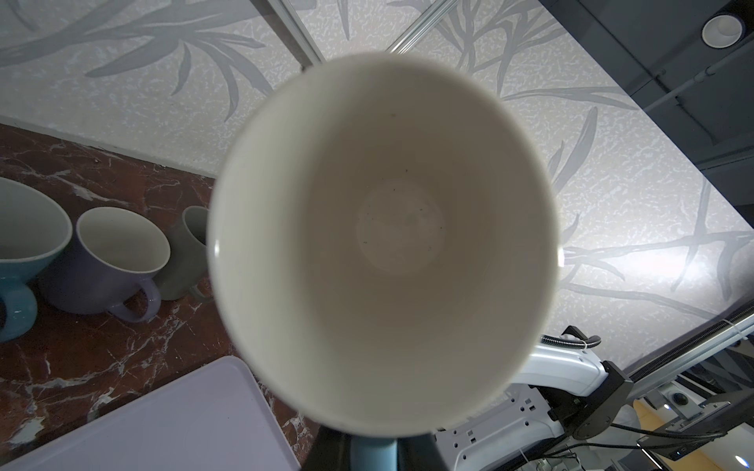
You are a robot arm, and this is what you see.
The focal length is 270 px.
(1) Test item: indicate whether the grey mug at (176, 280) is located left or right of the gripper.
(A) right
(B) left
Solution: B
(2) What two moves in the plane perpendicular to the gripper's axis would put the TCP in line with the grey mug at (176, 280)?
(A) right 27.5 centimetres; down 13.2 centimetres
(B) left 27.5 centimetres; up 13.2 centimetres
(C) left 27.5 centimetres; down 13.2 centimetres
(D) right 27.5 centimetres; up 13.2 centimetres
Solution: C
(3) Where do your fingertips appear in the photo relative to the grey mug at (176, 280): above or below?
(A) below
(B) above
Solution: A
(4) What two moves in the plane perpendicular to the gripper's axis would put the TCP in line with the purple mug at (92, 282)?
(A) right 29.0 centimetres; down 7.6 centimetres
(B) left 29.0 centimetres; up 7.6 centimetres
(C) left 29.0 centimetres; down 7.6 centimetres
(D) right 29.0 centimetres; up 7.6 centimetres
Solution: C
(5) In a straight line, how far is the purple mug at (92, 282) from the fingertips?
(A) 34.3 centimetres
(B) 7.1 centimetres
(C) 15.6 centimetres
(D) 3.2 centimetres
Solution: A
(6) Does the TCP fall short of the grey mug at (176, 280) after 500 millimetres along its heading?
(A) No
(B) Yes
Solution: A
